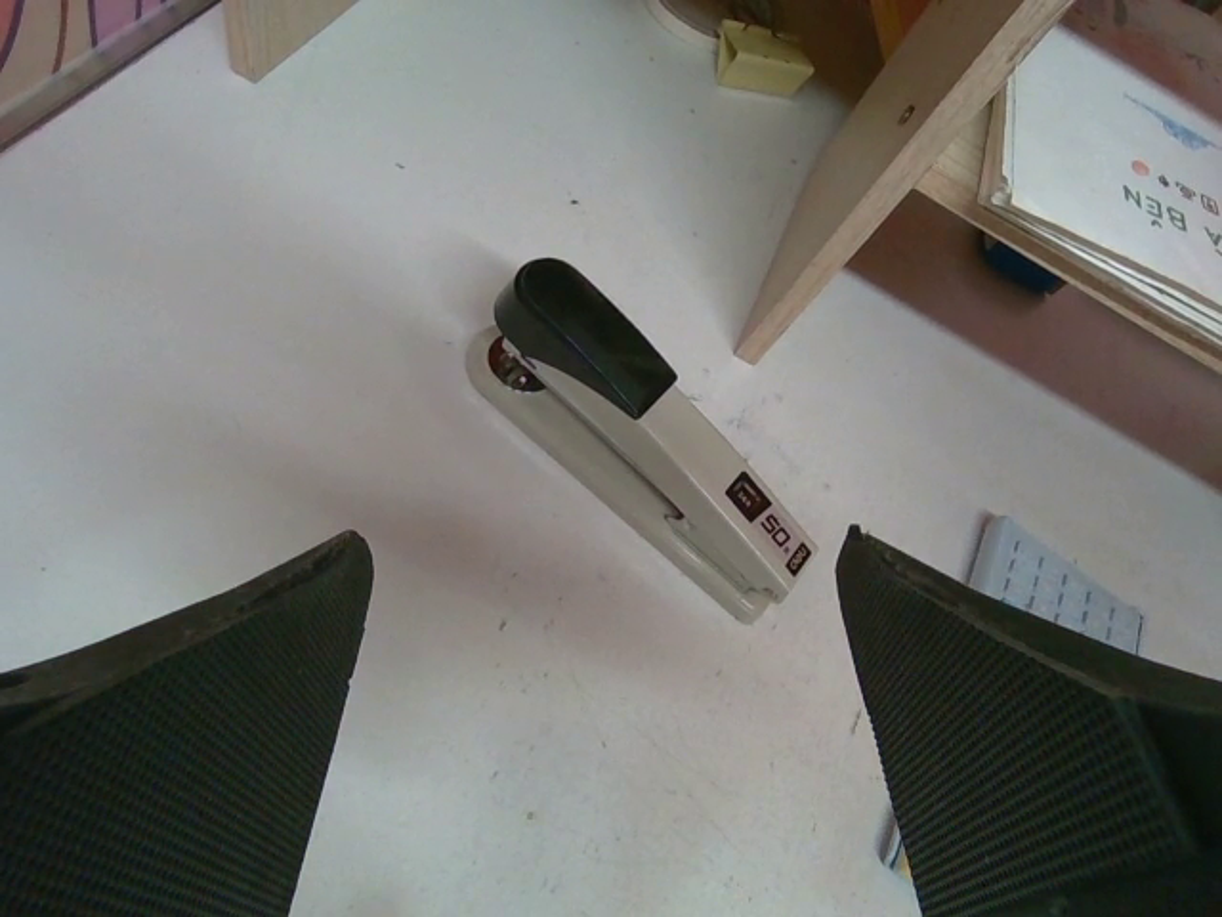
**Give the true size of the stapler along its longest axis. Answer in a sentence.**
The actual length of the stapler is close to 14.0 cm.

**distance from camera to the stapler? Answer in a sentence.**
Seen from the camera, the stapler lies at a depth of 25.4 cm.

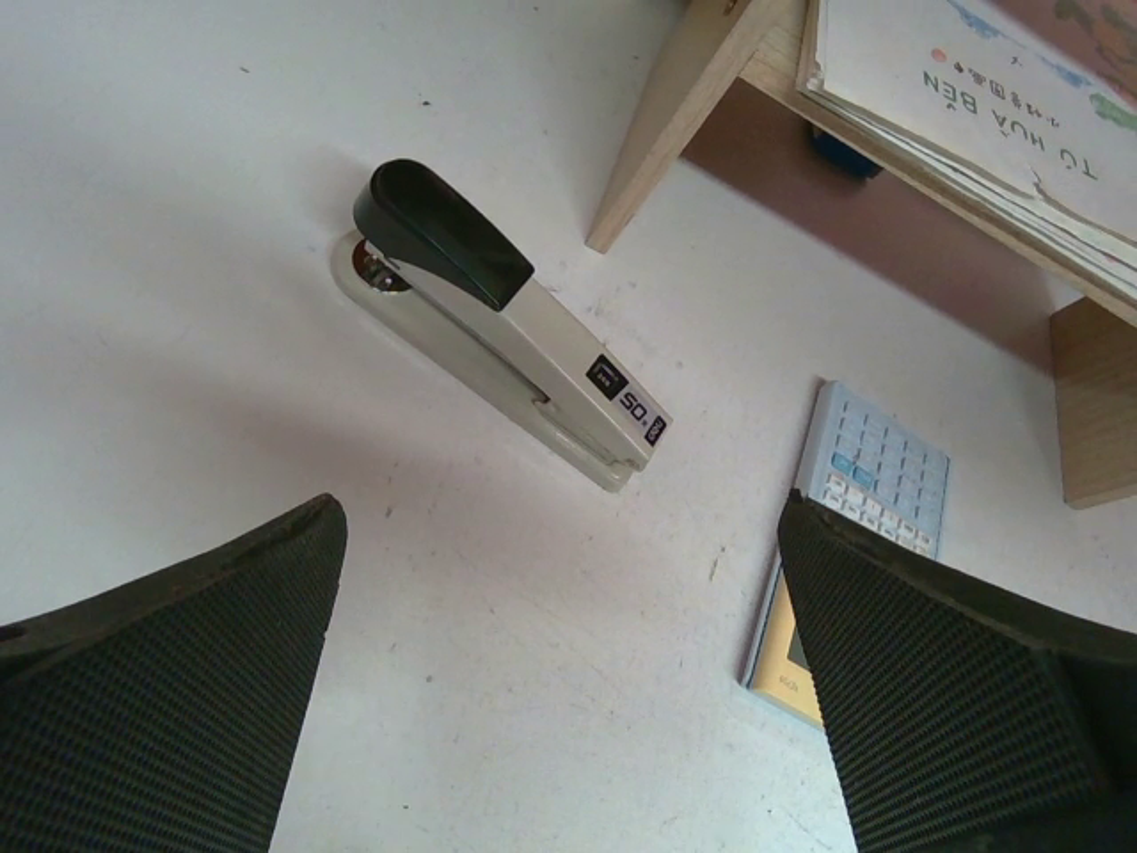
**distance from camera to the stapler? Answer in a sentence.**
Seen from the camera, the stapler lies at a depth of 24.7 cm.

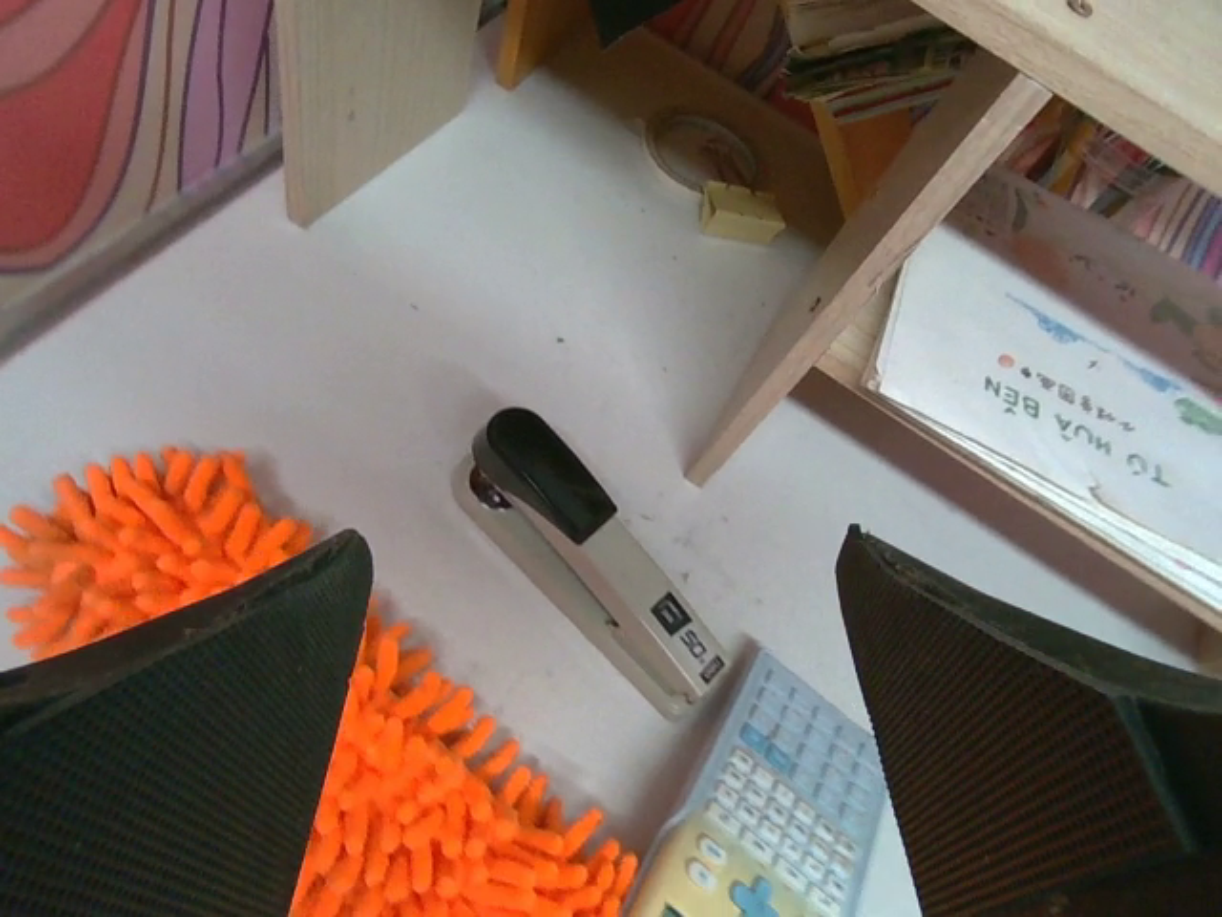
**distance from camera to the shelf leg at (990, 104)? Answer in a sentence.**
Seen from the camera, the shelf leg at (990, 104) lies at a depth of 21.3 cm.

